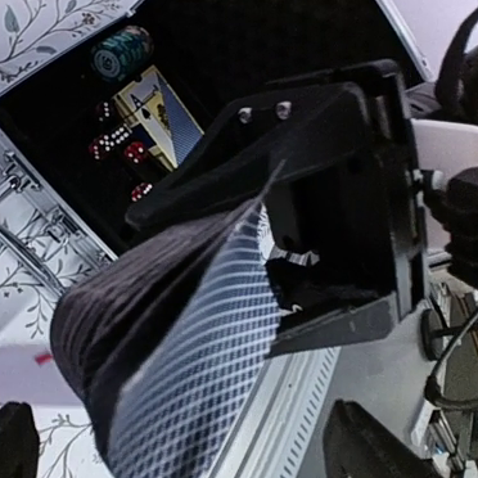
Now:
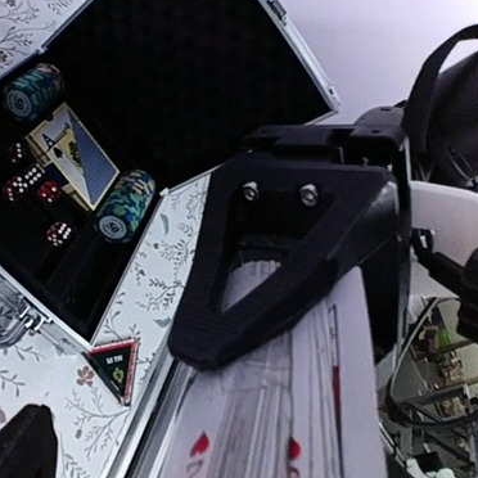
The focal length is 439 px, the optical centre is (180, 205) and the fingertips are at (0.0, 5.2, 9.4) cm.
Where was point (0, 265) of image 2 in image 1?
[83, 220]
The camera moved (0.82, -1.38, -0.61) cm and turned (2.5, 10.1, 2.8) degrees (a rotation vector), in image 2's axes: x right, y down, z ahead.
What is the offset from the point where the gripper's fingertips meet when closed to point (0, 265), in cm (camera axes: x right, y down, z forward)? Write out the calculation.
In image 1: (83, 220)
Lens distortion: too large to triangulate
Depth ~ 28.6 cm
Right of the camera ~ -12.5 cm
Down from the camera ~ 4.2 cm
From the fingertips = (right, down, depth) - fingertips = (-12.5, 4.2, 28.6) - (0.0, 5.2, 9.4) = (-12.5, -1.0, 19.2) cm
Is that point where the fingertips would close? no
